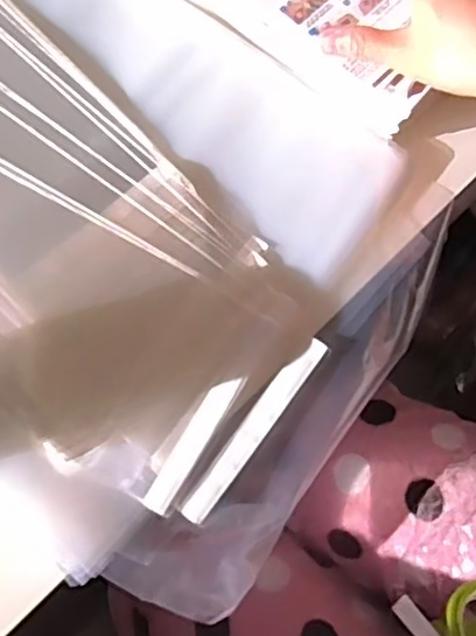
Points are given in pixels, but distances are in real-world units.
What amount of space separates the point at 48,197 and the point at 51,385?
0.110 metres

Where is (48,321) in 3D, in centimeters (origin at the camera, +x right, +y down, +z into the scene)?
(-10.8, 0.1, 40.8)

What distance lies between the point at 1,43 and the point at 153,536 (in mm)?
327

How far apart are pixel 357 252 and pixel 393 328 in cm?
5.2

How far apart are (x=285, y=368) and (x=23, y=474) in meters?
0.150

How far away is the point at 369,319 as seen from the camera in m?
0.418

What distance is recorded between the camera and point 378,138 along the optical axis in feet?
1.404

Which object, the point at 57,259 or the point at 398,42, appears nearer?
the point at 398,42

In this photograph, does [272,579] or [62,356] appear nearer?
[62,356]

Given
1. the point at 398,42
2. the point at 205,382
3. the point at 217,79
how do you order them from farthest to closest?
the point at 217,79 > the point at 205,382 > the point at 398,42

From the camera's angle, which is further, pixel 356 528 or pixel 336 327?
pixel 356 528

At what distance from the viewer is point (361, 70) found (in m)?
0.398

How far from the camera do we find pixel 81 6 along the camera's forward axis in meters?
0.472

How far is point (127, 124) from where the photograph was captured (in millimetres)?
432

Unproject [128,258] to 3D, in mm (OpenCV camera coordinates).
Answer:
(-63, -36, 410)

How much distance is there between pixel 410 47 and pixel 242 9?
5.77 inches

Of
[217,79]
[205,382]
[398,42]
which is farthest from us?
[217,79]

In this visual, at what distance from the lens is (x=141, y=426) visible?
0.397 metres

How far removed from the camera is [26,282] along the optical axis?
0.410 metres

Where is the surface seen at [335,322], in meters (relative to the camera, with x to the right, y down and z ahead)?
(0.059, 0.002, 0.414)

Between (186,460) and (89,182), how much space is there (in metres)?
0.175

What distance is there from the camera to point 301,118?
0.439m

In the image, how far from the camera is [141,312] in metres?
0.406
